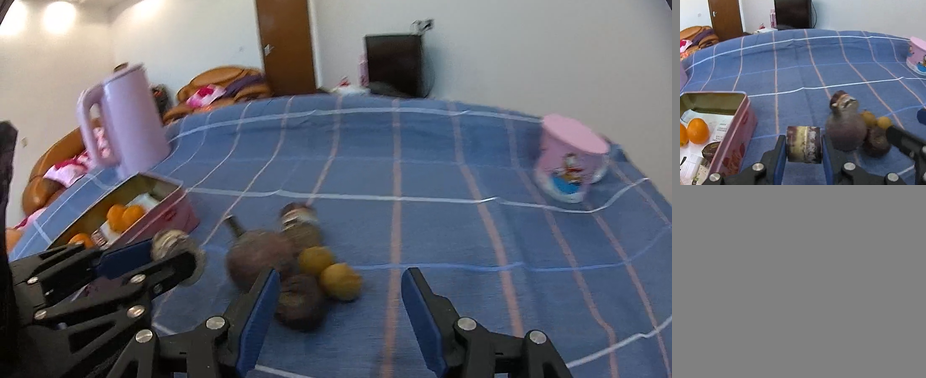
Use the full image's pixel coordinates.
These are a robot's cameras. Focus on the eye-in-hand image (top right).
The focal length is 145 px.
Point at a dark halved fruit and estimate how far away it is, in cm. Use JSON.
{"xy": [804, 147], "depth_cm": 10.9}
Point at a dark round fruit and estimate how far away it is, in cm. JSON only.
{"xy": [876, 142], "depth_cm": 14.4}
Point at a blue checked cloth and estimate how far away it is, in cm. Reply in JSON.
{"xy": [807, 63], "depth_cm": 33.5}
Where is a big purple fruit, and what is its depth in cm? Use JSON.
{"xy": [845, 130], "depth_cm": 14.2}
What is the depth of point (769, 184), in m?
0.067
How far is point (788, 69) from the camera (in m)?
0.319
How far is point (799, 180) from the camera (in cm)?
13.6
